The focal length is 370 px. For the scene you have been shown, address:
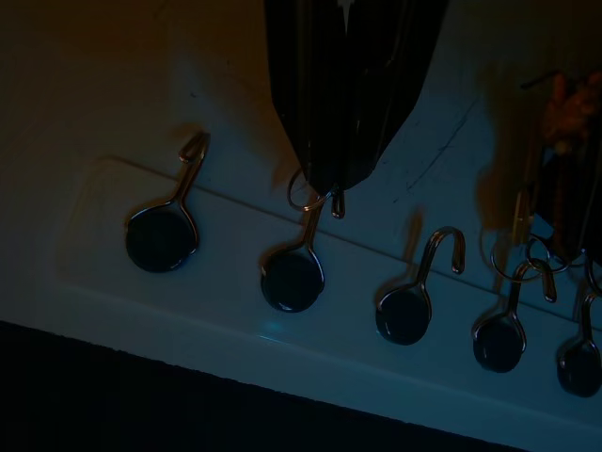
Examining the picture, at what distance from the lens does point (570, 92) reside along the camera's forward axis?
0.129 meters

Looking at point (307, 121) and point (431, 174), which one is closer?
point (307, 121)

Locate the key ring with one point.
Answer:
[305, 193]

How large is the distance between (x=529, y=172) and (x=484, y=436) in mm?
104

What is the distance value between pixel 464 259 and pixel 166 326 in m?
0.112

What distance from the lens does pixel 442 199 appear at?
146 millimetres

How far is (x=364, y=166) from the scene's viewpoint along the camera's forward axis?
0.291 feet

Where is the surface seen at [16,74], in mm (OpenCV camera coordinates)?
(-86, -48, 112)

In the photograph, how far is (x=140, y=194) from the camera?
0.379 feet

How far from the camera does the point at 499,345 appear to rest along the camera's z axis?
14.2cm

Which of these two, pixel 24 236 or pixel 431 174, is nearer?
pixel 24 236

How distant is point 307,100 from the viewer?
0.075 m

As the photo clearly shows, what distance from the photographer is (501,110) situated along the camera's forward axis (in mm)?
158

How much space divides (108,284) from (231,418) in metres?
0.059

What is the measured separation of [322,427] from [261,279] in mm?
56

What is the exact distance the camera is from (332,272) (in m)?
0.129

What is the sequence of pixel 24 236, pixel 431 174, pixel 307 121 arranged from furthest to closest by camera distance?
pixel 431 174
pixel 24 236
pixel 307 121

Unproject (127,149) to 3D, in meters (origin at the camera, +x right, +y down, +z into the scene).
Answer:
(-0.055, -0.026, 0.117)
